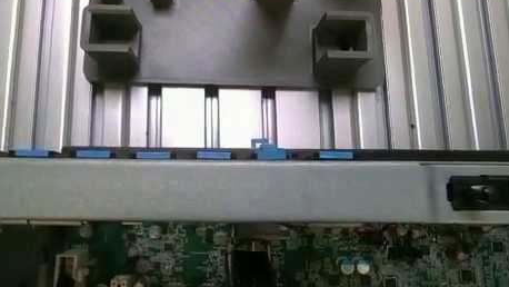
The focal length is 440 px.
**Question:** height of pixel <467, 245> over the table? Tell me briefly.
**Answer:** It's 0.021 metres up.

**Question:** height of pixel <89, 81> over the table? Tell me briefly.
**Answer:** It's 0.000 metres up.

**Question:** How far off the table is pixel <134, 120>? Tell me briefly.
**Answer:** It's 0.000 metres up.

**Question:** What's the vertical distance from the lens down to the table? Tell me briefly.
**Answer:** The camera is at 0.296 metres.

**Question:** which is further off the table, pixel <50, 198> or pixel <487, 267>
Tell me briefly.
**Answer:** It's pixel <50, 198>.

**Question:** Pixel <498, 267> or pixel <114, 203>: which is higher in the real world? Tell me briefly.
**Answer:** It's pixel <114, 203>.

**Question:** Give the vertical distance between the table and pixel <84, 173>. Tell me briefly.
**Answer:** It's 0.172 metres up.

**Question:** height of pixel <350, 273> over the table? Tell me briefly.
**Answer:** It's 0.021 metres up.

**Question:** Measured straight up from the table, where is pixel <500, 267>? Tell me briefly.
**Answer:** Its height is 0.021 metres.

